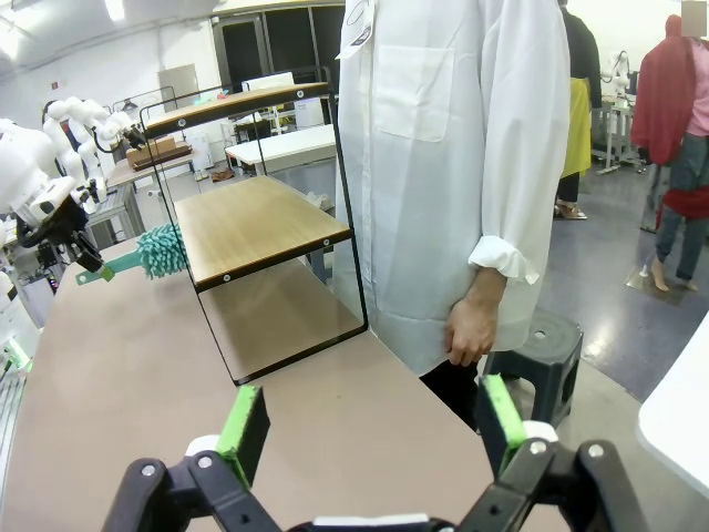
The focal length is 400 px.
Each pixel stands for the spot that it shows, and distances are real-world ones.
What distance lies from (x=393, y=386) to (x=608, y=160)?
390.4 cm

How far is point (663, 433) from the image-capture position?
32.3 cm

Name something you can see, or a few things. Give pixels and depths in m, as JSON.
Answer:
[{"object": "white coat", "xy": [443, 165], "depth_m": 0.533}, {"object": "shelf", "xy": [260, 221], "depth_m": 0.577}]

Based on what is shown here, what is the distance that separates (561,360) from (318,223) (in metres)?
0.848

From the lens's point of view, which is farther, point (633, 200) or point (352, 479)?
point (633, 200)

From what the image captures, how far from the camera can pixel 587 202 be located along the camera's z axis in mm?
2845

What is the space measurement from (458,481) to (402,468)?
0.059 m

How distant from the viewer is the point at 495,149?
0.482 meters

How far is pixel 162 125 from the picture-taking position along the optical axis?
1.150 ft

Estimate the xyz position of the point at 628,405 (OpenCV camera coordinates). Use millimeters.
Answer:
(1030, 488, 1201)

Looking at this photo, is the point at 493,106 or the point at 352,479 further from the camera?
the point at 493,106

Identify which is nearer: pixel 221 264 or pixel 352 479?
pixel 352 479

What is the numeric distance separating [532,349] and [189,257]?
957 mm

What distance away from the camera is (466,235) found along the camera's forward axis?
56.8cm

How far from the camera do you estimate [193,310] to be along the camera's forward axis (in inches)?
27.05

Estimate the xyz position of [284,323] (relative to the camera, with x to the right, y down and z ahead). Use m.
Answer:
(-0.113, 0.076, 0.626)

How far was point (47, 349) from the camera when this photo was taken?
623mm

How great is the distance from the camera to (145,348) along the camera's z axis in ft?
1.969
